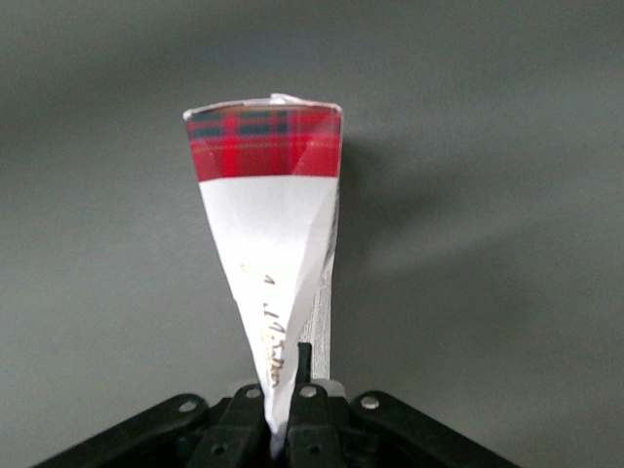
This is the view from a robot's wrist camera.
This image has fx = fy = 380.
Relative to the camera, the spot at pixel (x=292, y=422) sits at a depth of 3.9in.
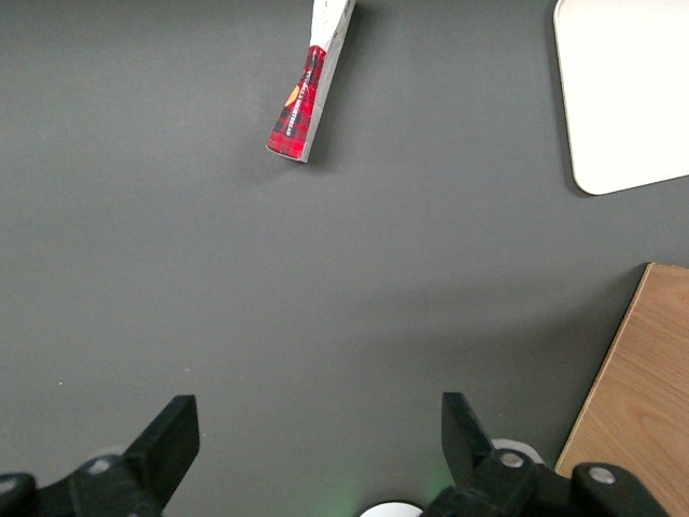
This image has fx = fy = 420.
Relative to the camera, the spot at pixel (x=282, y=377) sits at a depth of 25.0in.
